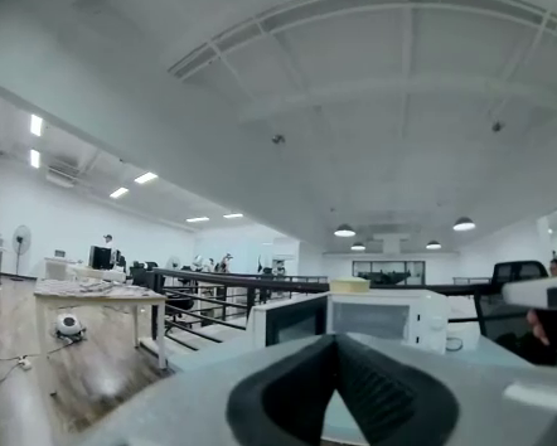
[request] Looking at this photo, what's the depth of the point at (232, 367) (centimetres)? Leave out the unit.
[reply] 7.1
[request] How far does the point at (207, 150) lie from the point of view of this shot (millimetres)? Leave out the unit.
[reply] 3007
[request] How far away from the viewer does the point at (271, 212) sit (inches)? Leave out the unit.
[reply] 170.7
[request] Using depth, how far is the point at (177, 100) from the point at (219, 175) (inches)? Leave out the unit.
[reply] 52.3
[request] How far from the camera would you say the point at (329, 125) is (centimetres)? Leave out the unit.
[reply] 305.9
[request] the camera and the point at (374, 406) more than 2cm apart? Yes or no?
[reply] yes
